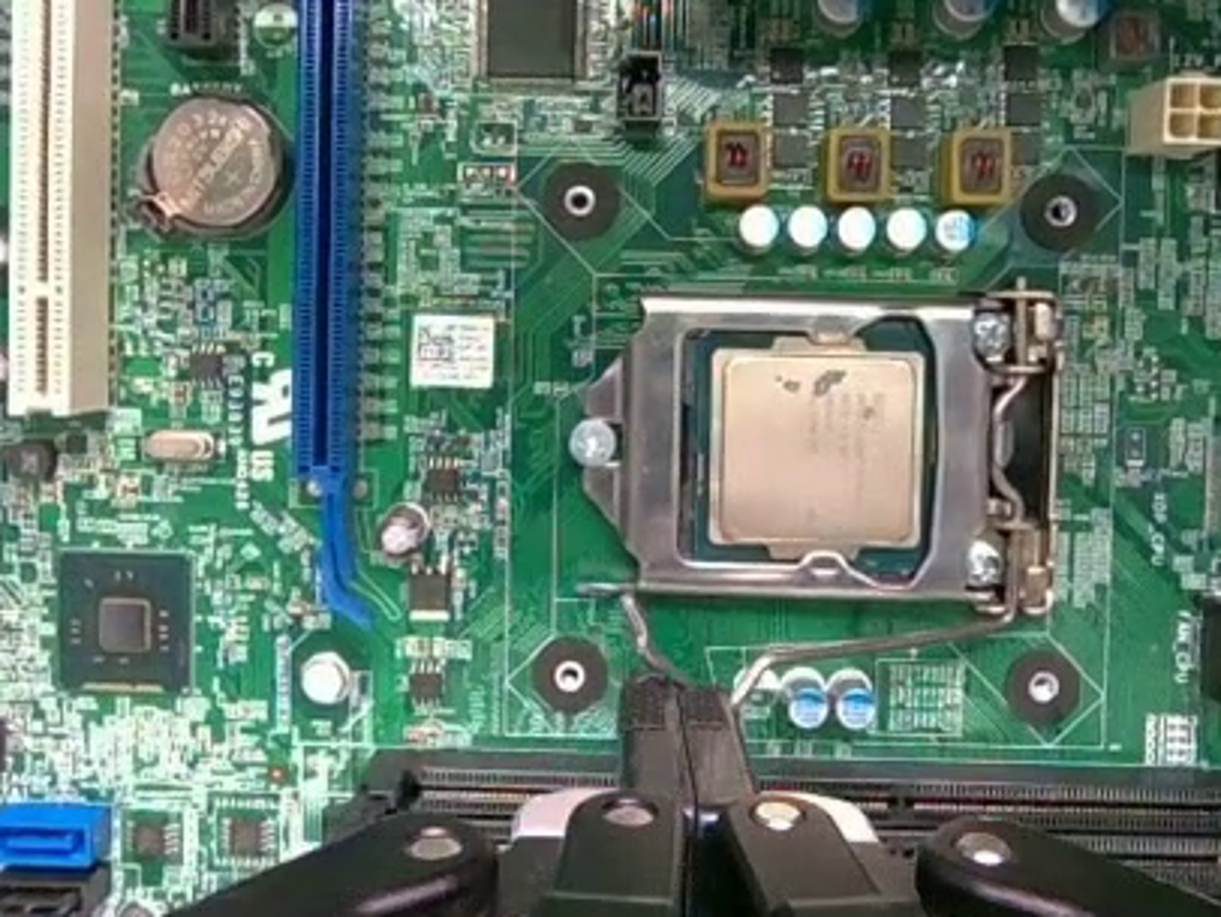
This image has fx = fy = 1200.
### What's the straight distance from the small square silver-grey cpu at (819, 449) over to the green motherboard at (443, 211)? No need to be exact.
Roughly 7cm in a straight line.

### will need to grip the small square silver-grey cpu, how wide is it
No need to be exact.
About 3cm across.

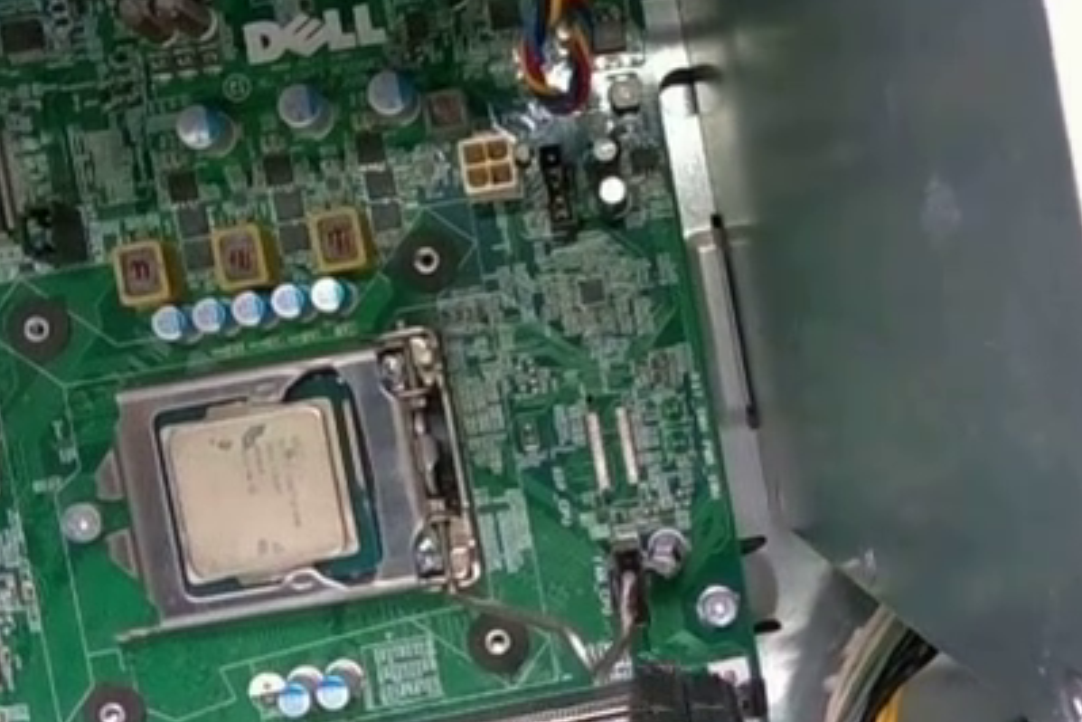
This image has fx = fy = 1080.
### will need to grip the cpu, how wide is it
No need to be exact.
About 3cm across.

